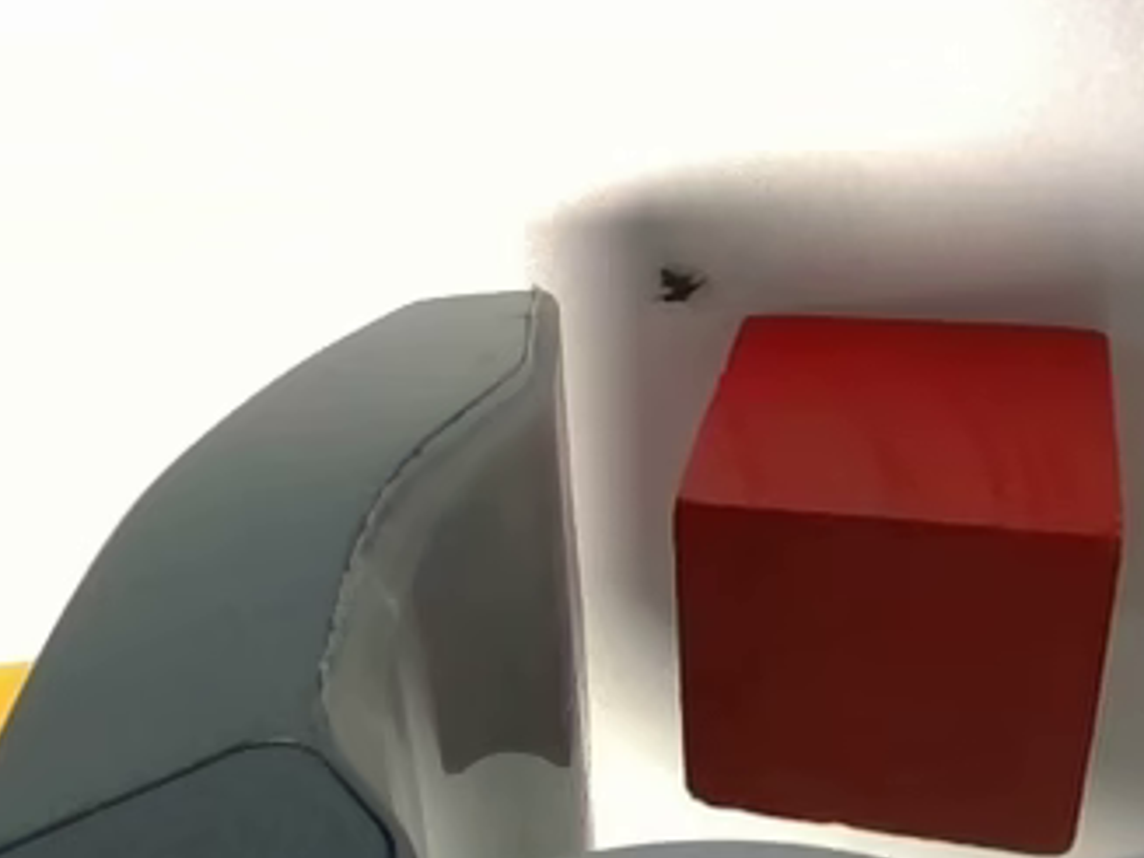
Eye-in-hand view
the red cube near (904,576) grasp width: 4 cm
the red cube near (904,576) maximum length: 5 cm
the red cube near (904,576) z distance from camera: 12 cm
